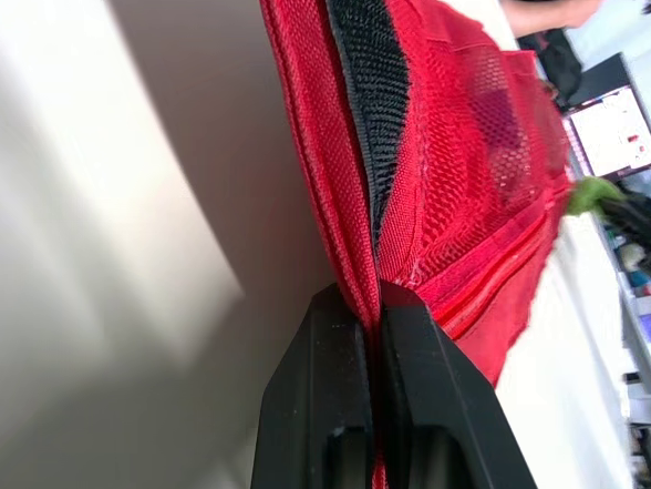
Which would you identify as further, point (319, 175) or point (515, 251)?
point (515, 251)

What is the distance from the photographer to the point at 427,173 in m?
0.124

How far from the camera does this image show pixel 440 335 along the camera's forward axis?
69 millimetres

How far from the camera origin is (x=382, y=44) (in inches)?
3.78

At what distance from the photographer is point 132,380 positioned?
0.229 ft

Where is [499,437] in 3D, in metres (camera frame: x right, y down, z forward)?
(0.024, 0.027, 0.060)

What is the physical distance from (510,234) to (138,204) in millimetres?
133

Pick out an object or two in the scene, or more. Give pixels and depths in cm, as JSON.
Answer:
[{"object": "black strip", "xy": [367, 84], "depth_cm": 8.6}]

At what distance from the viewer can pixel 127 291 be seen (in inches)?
2.87

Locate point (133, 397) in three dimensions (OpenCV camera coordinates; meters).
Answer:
(-0.031, 0.025, 0.069)

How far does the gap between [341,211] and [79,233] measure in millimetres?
43

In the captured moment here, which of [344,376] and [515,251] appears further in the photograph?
[515,251]

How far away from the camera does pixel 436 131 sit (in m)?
0.140

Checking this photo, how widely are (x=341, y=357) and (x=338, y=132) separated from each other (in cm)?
3.9

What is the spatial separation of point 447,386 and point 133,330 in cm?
5.1

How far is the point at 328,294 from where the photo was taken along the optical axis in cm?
7.5

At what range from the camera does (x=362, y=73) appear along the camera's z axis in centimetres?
8.6

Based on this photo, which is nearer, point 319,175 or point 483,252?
point 319,175
